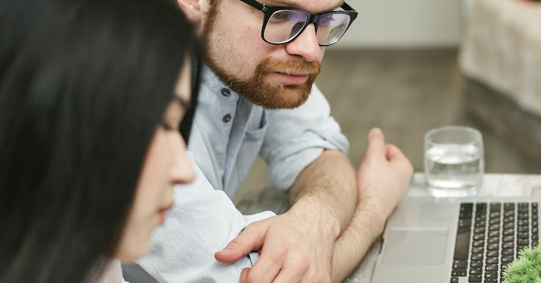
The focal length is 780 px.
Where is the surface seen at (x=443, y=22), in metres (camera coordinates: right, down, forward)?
(0.88, -0.60, 3.96)

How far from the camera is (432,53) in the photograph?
13.4 feet

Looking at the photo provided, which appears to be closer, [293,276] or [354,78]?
[293,276]

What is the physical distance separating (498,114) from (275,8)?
1.97 meters

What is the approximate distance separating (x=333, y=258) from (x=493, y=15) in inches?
75.2

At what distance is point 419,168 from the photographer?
9.29ft

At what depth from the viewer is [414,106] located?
3474mm

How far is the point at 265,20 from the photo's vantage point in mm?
1134

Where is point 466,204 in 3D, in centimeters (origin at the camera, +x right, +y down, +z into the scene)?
(31, 10, 123)

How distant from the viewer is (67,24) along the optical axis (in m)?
0.57

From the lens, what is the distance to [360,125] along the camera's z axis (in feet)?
10.8

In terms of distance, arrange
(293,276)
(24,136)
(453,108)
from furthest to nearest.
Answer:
(453,108)
(293,276)
(24,136)

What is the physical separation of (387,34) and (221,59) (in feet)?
9.80

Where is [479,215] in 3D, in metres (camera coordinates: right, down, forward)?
(0.32, 0.11, 1.19)

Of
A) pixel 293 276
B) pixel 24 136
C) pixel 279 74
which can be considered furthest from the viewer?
pixel 279 74

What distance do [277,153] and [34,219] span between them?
2.82 ft

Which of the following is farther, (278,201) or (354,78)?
(354,78)

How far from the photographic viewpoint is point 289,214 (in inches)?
42.1

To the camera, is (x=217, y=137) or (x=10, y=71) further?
(x=217, y=137)

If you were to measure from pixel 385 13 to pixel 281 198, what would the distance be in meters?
2.81

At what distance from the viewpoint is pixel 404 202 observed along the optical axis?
130 cm

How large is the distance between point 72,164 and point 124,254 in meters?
0.11

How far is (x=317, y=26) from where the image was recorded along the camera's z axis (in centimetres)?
117
